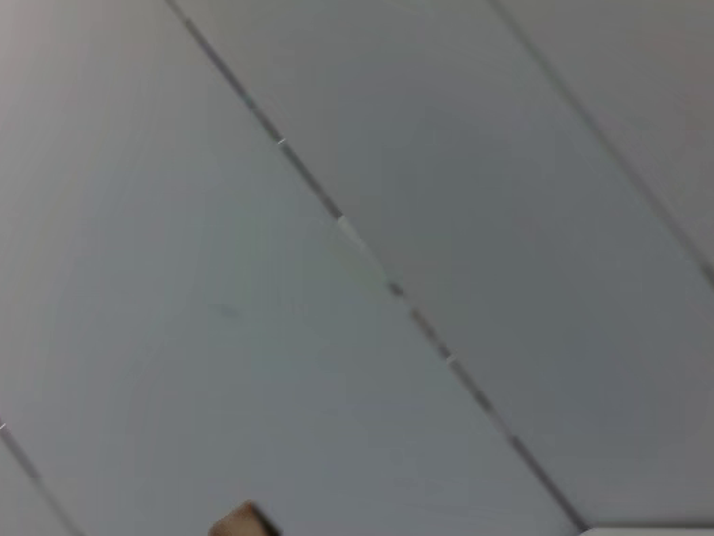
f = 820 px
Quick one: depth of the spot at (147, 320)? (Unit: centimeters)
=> I'd estimate 85.5 cm.
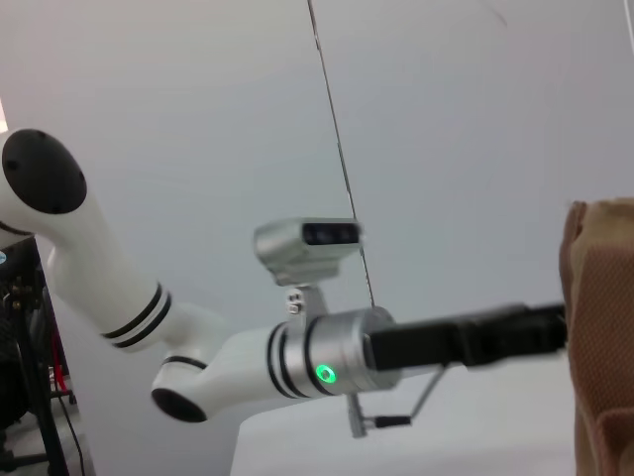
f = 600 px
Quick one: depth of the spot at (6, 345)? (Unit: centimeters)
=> I'd estimate 167.5 cm.
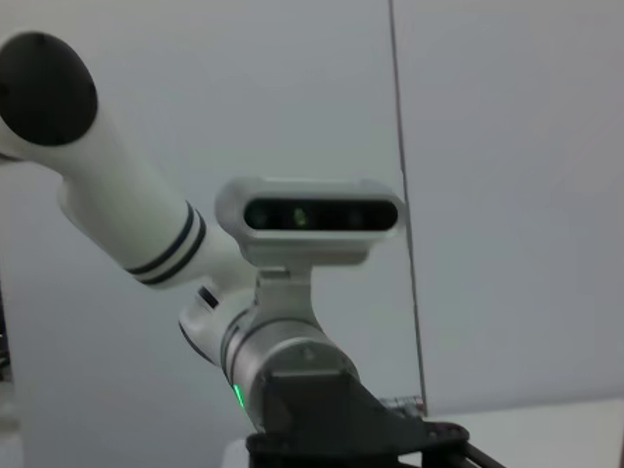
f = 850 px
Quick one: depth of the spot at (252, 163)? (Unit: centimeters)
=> I'd estimate 83.0 cm.
